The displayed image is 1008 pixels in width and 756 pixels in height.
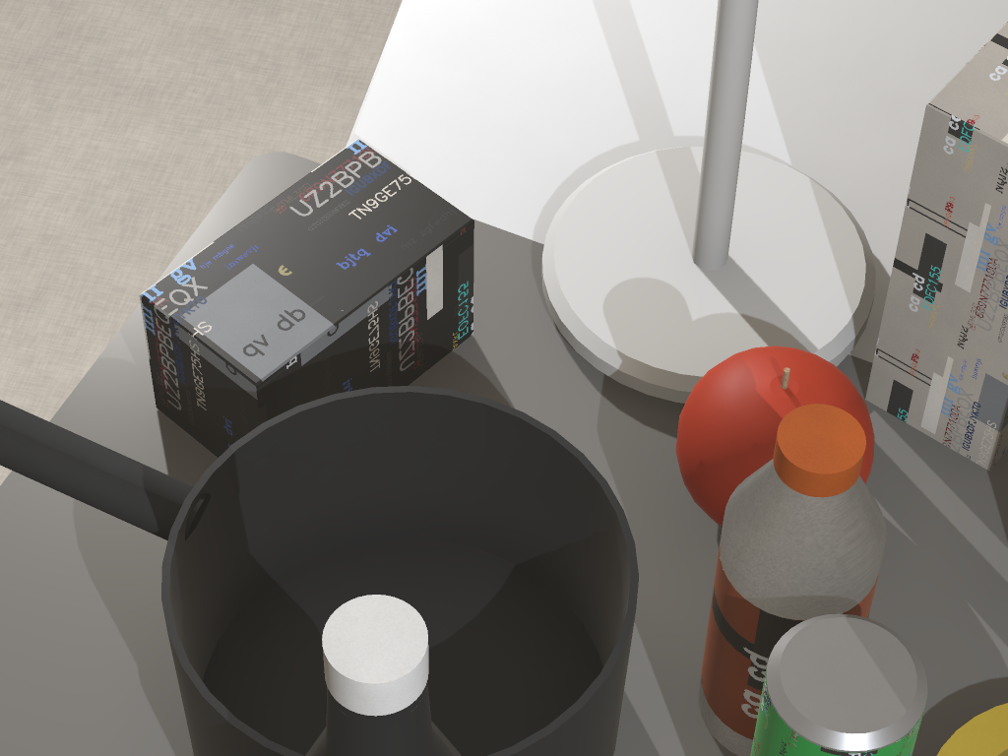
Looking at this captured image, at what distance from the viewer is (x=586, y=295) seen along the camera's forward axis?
41.57 inches

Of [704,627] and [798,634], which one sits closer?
[798,634]

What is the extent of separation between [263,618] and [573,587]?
4.85 inches

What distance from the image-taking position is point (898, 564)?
990 mm

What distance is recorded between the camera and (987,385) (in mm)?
986

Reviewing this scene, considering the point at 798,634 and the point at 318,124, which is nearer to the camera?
the point at 798,634

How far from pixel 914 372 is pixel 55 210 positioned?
1.203 m

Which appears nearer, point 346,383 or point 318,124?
point 346,383

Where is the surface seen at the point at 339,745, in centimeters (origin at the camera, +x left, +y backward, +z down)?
(4.8, -71.4, 10.8)

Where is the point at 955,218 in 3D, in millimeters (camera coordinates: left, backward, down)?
(-173, -937, -61)

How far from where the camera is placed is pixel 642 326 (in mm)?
1045

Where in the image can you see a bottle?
(787,560)

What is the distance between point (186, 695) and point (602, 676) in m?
0.148

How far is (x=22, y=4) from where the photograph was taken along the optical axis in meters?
2.234

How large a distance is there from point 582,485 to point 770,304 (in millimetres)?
183

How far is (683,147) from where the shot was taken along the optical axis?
1114 mm

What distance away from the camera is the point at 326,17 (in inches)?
87.76

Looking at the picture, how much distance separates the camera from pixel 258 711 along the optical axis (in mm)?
937
